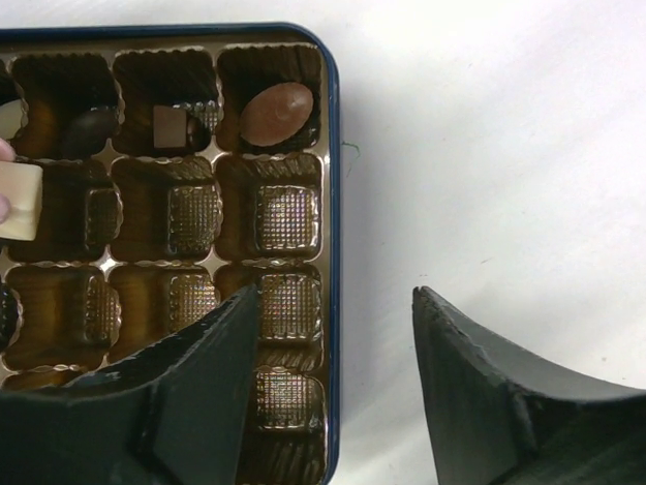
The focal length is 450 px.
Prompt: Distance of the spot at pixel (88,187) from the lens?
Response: The camera is separated from the spot at pixel (88,187) by 216 millimetres.

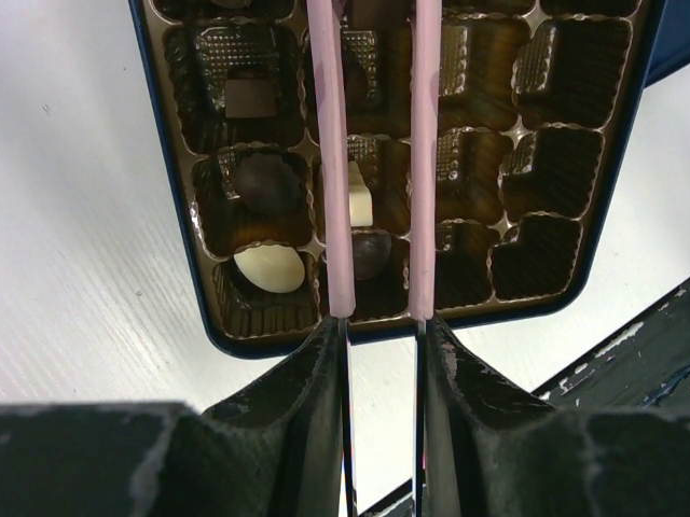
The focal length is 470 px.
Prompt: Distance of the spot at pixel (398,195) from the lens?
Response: The camera is separated from the spot at pixel (398,195) by 208 millimetres.

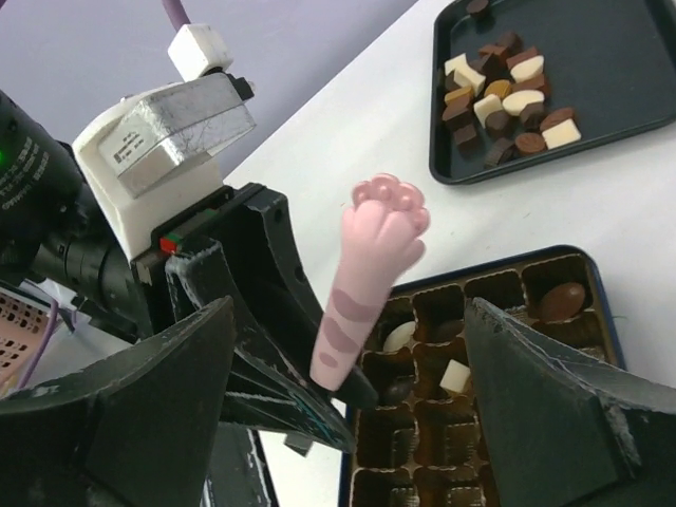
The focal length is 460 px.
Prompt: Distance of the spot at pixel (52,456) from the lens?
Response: The camera is separated from the spot at pixel (52,456) by 60 millimetres.

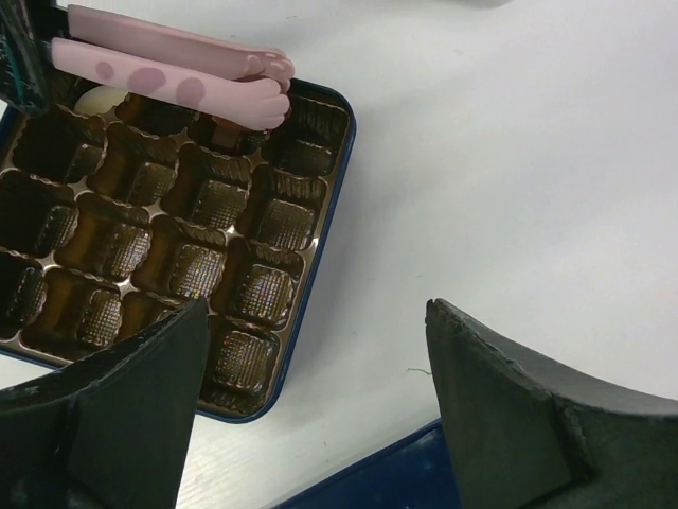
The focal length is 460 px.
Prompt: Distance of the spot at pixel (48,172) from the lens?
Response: The camera is separated from the spot at pixel (48,172) by 266 millimetres.

